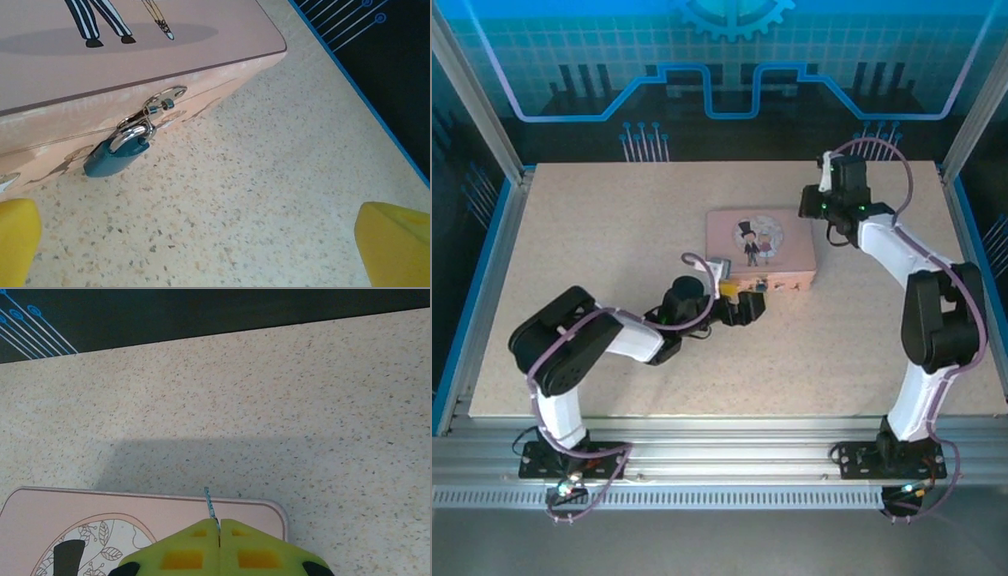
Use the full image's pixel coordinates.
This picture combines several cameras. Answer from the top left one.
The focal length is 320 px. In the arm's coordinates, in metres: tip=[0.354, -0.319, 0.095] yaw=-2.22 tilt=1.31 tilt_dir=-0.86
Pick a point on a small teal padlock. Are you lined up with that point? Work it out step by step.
Small teal padlock: pixel (117, 153)
Where the gripper would land, going straight down: (83, 279)
Gap right in the image ≈ -0.011 m (as if seen from straight overhead; perspective puts the point's pixel right of the landing spot)
Gap up in the image ≈ 0.041 m
Image right, in the arm's axes = (cos(yaw), sin(yaw)) = (cos(-2.22), sin(-2.22)) = (-0.605, -0.797)
Image up, in the arm's axes = (-sin(yaw), cos(yaw)) = (0.797, -0.605)
Move = gap right × image right + gap up × image up = -0.011 × (-0.605, -0.797) + 0.041 × (0.797, -0.605) = (0.039, -0.016) m
Goal = tip + move = (0.354, -0.319) + (0.039, -0.016) = (0.393, -0.335) m
Length of the move = √(0.039² + (-0.016)²) = 0.042 m
Lined up (within 0.02 m)? 0.042 ≥ 0.02, so no
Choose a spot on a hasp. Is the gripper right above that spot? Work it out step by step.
Hasp: pixel (160, 101)
Where the gripper would land, going straight down: (83, 279)
Gap right in the image ≈ -0.010 m (as if seen from straight overhead; perspective puts the point's pixel right of the landing spot)
Gap up in the image ≈ 0.049 m
Image right, in the arm's axes = (cos(yaw), sin(yaw)) = (cos(-2.22), sin(-2.22)) = (-0.605, -0.797)
Image up, in the arm's axes = (-sin(yaw), cos(yaw)) = (0.797, -0.605)
Move = gap right × image right + gap up × image up = -0.010 × (-0.605, -0.797) + 0.049 × (0.797, -0.605) = (0.045, -0.022) m
Goal = tip + move = (0.354, -0.319) + (0.045, -0.022) = (0.399, -0.341) m
Length of the move = √(0.045² + (-0.022)²) = 0.050 m
Lined up (within 0.02 m)? 0.050 ≥ 0.02, so no
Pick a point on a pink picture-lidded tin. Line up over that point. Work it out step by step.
Pink picture-lidded tin: pixel (94, 76)
Where the gripper would land, going straight down: (83, 279)
Gap right in the image ≈ -0.041 m (as if seen from straight overhead; perspective puts the point's pixel right of the landing spot)
Gap up in the image ≈ 0.032 m
Image right, in the arm's axes = (cos(yaw), sin(yaw)) = (cos(-2.22), sin(-2.22)) = (-0.605, -0.797)
Image up, in the arm's axes = (-sin(yaw), cos(yaw)) = (0.797, -0.605)
Move = gap right × image right + gap up × image up = -0.041 × (-0.605, -0.797) + 0.032 × (0.797, -0.605) = (0.050, 0.013) m
Goal = tip + move = (0.354, -0.319) + (0.050, 0.013) = (0.404, -0.306) m
Length of the move = √(0.050² + 0.013²) = 0.052 m
Lined up already (within 0.02 m)? 0.052 ≥ 0.02, so no
